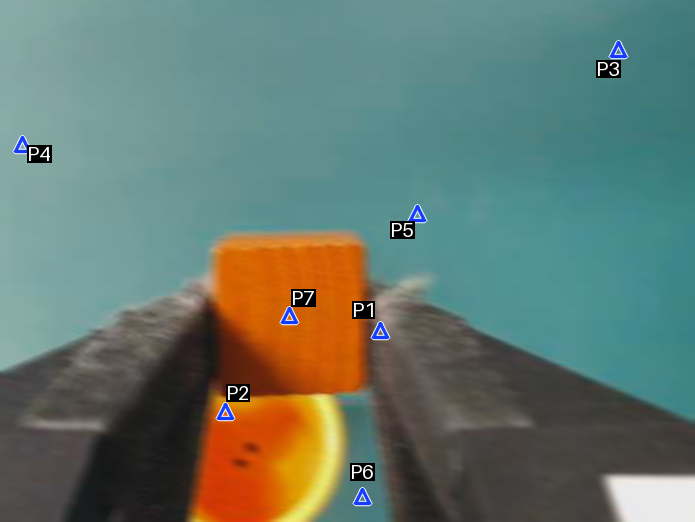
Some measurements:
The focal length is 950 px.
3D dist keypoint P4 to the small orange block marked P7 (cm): 25.6
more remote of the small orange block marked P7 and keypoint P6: keypoint P6
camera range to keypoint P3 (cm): 39.0
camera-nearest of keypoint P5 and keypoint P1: keypoint P1
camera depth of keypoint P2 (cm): 30.9
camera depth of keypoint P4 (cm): 36.3
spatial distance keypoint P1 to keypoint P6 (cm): 21.5
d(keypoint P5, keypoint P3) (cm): 10.9
